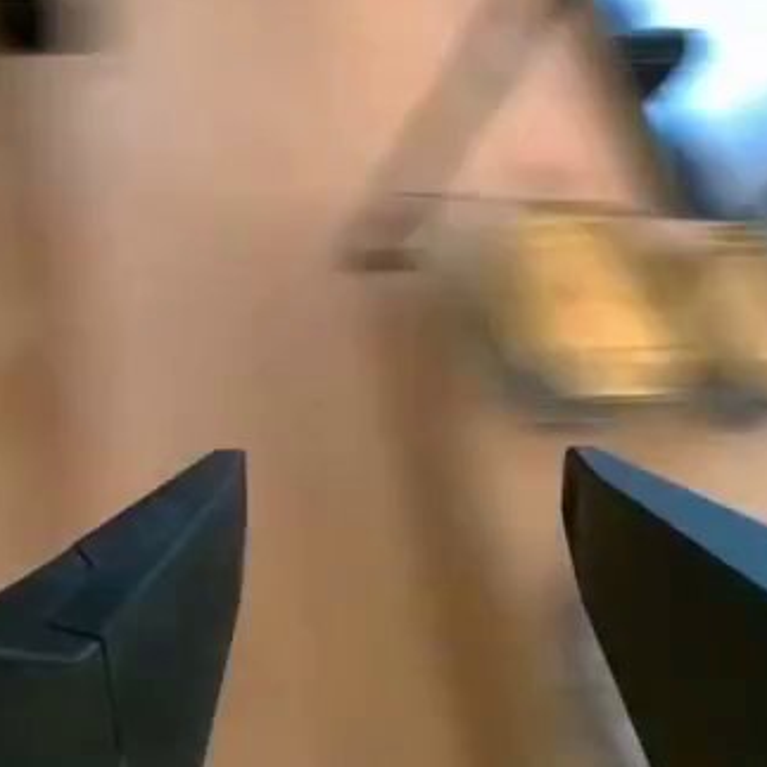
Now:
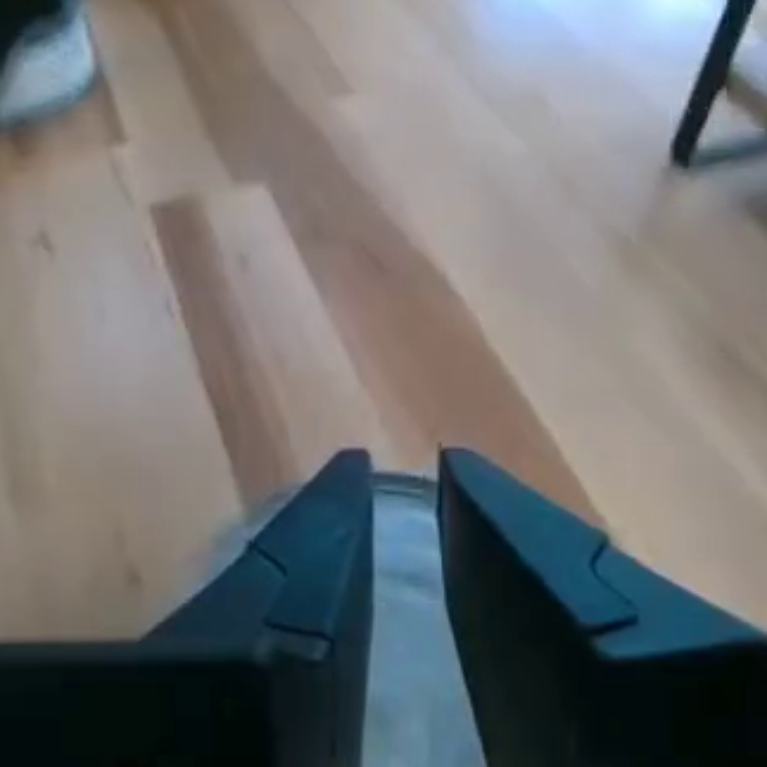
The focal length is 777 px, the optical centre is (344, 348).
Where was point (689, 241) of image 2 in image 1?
[325, 334]
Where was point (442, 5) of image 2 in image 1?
[256, 4]
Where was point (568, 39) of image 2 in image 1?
[349, 88]
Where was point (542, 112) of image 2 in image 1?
[278, 161]
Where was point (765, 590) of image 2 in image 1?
hidden
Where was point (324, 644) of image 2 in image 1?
on the gripper
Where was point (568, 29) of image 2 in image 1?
[356, 77]
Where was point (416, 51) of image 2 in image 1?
[202, 48]
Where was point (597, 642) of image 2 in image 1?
on the gripper
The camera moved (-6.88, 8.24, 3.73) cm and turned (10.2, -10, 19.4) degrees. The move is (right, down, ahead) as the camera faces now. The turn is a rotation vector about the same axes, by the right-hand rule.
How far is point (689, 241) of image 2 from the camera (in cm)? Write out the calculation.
In image 1: (325, 334)
Lens distortion: small
Without the rotation = (325, 334) rotated by (-10.2, 10, -19.4) degrees = (480, 456)
Shift in y = 456 - 241 = 215 px
Pixels from centre = 456 - 348 = 108 px
Depth = (focal length * move down - pixels from centre * move ahead) / shift = (777 * 8.24 - 108 * 3.73) / 215 = (6402.48 - 402.84) / 215 = 5999.64 / 215 = 27.9 cm
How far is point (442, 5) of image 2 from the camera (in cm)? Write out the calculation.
In image 1: (256, 4)
Lens distortion: small
Without the rotation = (256, 4) rotated by (-10.2, 10, -19.4) degrees = (312, 183)
Shift in y = 183 - 5 = 178 px
Pixels from centre = 183 - 348 = -165 px
Depth = (focal length * move down - pixels from centre * move ahead) / shift = (777 * 8.24 - (-165) * 3.73) / 178 = (6402.48 - (-615.45)) / 178 = 7017.93 / 178 = 39.4 cm
